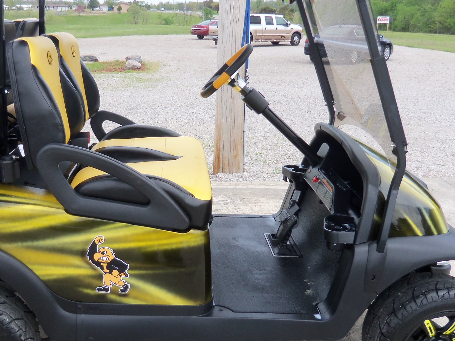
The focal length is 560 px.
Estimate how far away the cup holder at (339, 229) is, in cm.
194.1
